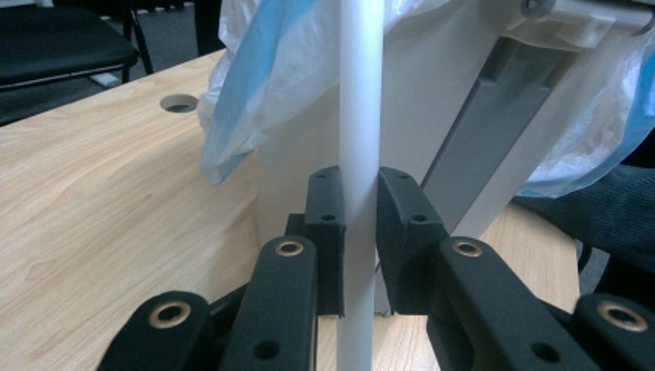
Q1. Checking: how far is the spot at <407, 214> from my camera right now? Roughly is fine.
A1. 8cm

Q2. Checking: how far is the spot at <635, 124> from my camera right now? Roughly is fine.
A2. 15cm

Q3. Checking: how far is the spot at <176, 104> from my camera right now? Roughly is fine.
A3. 45cm

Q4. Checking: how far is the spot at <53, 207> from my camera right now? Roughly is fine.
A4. 29cm

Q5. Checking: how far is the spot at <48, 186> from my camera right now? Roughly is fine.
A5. 31cm

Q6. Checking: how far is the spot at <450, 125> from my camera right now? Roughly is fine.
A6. 14cm

